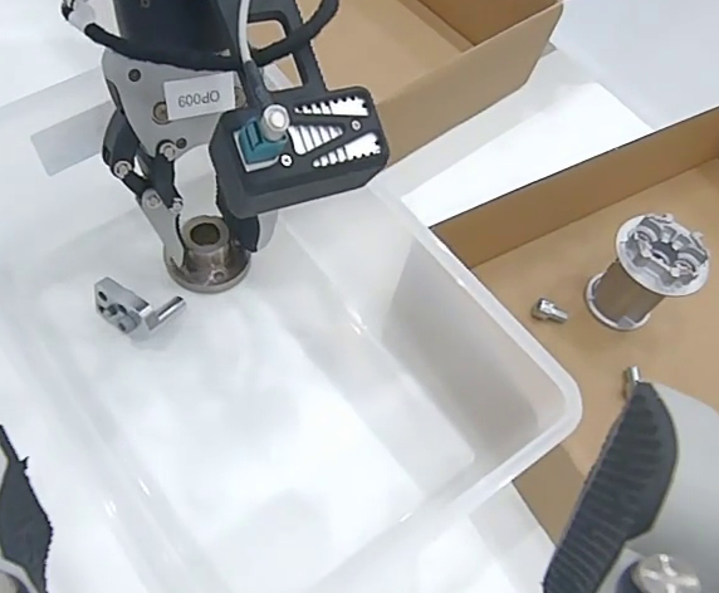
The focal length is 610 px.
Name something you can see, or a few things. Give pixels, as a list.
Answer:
- clear tray (509,444)

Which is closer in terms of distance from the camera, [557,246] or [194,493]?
[194,493]

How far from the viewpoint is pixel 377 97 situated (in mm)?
481

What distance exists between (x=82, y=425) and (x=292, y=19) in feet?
0.772

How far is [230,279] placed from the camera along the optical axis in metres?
0.382

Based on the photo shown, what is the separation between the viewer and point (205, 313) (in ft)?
1.215

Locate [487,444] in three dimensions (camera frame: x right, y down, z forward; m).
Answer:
(0.071, 0.089, 0.341)

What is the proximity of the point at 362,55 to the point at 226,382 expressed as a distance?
29.7 centimetres

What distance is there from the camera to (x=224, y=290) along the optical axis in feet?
1.245

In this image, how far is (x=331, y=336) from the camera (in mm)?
374

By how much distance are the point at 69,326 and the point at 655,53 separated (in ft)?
5.699

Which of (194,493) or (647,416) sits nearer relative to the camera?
(647,416)

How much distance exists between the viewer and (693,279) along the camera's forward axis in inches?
14.23

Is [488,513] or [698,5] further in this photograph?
[698,5]

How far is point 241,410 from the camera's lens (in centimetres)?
34.2

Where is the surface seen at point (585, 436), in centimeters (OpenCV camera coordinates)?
(13.4, 8.9, 35.8)

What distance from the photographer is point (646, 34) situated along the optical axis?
1691mm

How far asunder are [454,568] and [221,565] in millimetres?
125
